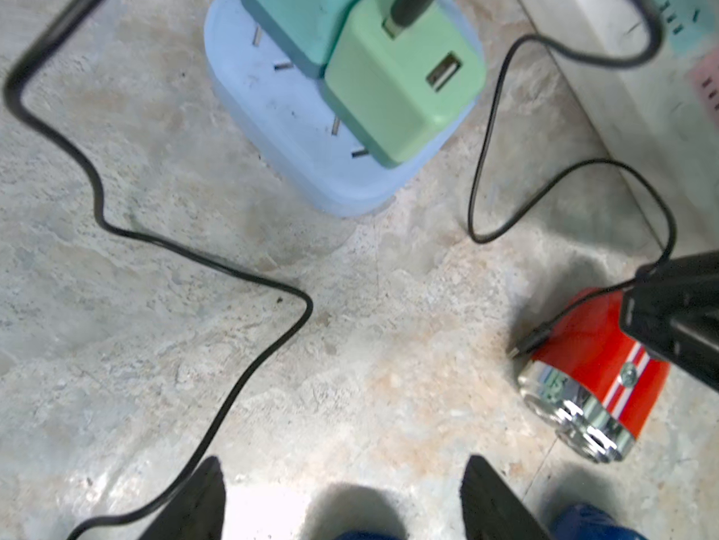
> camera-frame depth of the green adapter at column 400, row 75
approx. 10.4 cm
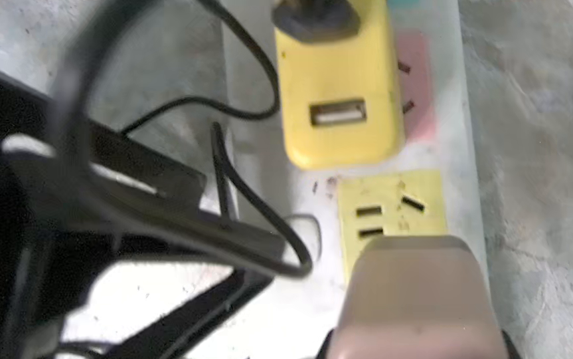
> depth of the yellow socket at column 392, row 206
approx. 14.4 cm
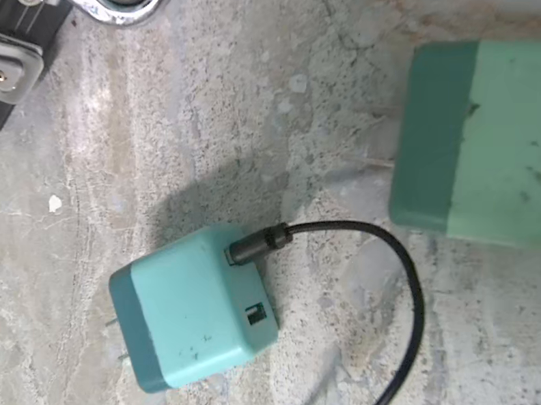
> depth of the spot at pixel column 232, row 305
approx. 13.6 cm
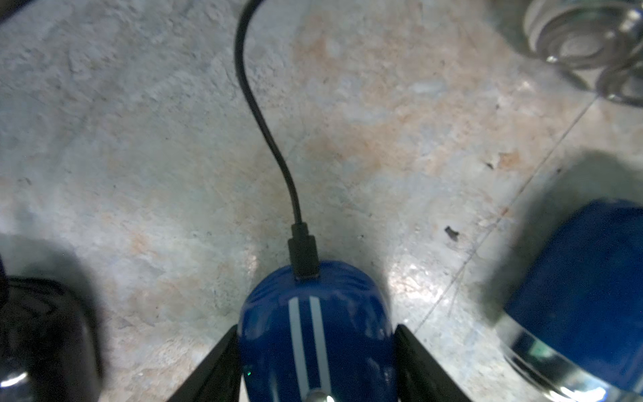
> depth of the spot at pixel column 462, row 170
approx. 8.8 cm
